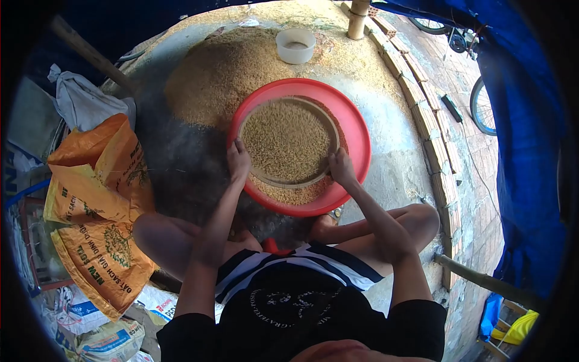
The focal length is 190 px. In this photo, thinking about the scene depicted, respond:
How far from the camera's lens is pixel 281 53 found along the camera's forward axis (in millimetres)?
703

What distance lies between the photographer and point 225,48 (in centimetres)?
55.9

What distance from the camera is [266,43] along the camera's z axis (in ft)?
2.367

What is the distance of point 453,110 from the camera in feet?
2.440

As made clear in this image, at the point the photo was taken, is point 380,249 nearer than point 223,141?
Yes

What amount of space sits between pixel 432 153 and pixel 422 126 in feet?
0.453

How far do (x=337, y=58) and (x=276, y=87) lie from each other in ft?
1.429

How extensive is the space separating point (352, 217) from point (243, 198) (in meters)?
0.428

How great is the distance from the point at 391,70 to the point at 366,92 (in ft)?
0.828

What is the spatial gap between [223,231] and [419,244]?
0.457 meters

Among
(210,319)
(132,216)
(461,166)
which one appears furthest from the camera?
(461,166)

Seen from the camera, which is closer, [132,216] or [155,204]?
[132,216]

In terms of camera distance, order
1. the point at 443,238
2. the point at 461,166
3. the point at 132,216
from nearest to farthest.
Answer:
the point at 132,216
the point at 443,238
the point at 461,166

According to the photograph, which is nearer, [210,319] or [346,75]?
[210,319]

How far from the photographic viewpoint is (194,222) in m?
0.640

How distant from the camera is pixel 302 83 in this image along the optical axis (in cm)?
60.2

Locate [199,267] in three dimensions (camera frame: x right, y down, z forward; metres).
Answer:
(-0.173, 0.170, 0.303)

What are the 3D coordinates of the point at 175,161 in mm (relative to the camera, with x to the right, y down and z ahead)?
(-463, -78, 660)

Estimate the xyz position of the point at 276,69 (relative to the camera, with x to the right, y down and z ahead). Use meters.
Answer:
(-0.048, -0.470, 0.690)

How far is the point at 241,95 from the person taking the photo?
2.171ft

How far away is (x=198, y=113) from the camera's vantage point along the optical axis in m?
0.676

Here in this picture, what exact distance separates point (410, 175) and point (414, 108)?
33.9cm

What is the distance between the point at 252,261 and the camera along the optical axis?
1.428 ft
